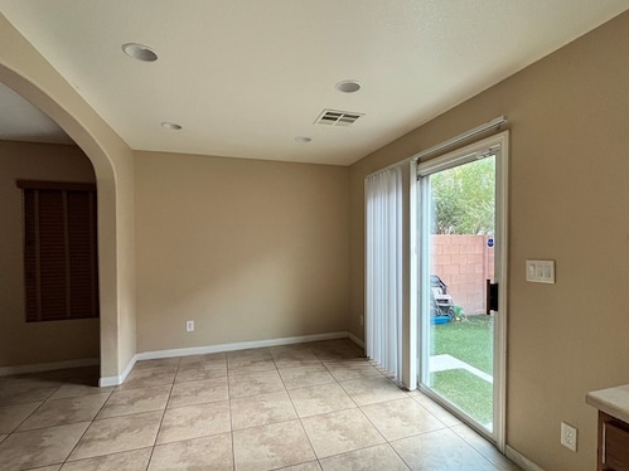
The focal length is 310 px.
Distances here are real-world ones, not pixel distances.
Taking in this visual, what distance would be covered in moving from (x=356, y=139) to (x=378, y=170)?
1.48 feet

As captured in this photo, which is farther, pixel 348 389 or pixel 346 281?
pixel 346 281

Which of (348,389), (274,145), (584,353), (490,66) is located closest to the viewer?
(584,353)

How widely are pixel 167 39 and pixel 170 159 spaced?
94.3 inches

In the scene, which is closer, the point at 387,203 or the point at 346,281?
the point at 387,203

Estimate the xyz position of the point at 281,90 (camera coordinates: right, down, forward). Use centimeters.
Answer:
(-22, -101, 220)

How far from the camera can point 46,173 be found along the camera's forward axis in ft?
11.6

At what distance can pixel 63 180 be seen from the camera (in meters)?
3.60

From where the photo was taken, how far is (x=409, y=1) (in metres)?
1.35

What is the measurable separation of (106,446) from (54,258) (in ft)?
7.75

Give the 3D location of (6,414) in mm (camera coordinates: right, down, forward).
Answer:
(-2438, 1442, 2560)

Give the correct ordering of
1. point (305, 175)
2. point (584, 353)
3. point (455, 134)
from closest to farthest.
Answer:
point (584, 353) < point (455, 134) < point (305, 175)

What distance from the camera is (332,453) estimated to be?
1.95 m

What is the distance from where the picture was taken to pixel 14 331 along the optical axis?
342 centimetres

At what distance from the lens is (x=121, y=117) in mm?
2808

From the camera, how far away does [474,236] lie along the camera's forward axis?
2.26m

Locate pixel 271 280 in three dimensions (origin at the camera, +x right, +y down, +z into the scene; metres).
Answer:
(-0.56, 0.61, 4.16)

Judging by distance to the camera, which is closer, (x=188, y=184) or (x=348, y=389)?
(x=348, y=389)

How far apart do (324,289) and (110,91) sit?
3134 millimetres

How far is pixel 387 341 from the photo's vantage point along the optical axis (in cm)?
317

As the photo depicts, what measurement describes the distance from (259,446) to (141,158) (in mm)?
3349

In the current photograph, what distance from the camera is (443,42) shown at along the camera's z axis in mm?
1607

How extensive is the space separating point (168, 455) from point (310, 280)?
2.59 meters
